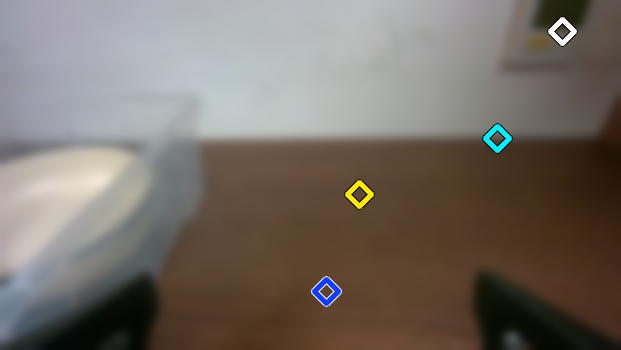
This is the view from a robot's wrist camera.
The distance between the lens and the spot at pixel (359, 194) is 448 mm.
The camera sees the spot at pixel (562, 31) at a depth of 528 mm.
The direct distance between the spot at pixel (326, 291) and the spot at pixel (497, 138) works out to 510 mm.
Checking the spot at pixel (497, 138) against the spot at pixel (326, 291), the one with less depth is the spot at pixel (326, 291).
